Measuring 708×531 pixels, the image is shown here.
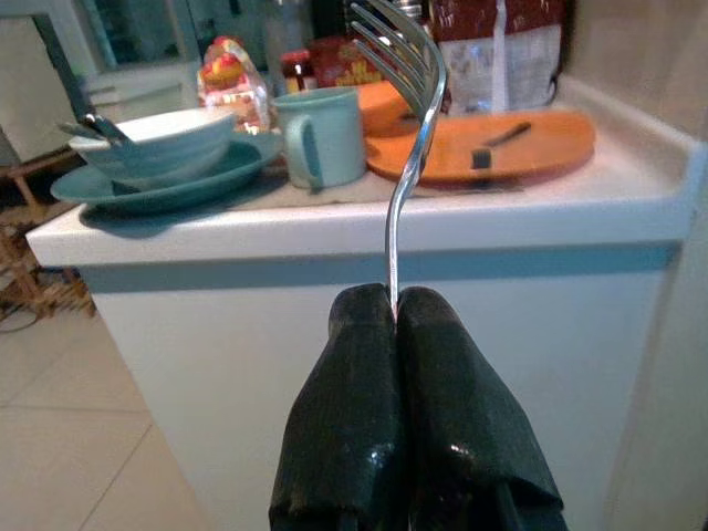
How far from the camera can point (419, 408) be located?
6.3 centimetres

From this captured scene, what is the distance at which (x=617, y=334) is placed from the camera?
37.5 centimetres

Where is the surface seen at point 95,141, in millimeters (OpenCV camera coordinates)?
(-223, -107, 385)

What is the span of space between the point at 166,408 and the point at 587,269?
1.570 feet

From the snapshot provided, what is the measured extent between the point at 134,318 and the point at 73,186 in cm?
14.5

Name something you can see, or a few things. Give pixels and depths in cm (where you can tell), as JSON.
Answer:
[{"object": "silver fork", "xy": [422, 136]}, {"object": "teal mug", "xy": [320, 134], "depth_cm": 39.3}, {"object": "pale bowl", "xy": [156, 145], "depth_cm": 38.8}, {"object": "teal plate", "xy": [167, 189], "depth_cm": 38.3}, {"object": "orange plate", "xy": [498, 143], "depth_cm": 44.4}]

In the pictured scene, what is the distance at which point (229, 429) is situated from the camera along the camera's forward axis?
0.54 m

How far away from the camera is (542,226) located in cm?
32.9

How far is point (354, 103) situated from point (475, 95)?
0.811 feet

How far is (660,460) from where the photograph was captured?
1.429 ft

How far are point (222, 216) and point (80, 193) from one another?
15.7cm

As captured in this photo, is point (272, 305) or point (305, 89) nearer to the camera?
point (272, 305)

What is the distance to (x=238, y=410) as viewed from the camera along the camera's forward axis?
1.691 ft

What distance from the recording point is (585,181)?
0.35 metres

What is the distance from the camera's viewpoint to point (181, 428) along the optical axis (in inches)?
21.72

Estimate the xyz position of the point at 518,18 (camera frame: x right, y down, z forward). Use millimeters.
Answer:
(195, -296, 537)

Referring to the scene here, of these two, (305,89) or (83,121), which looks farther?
(305,89)

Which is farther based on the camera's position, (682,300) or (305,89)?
(305,89)
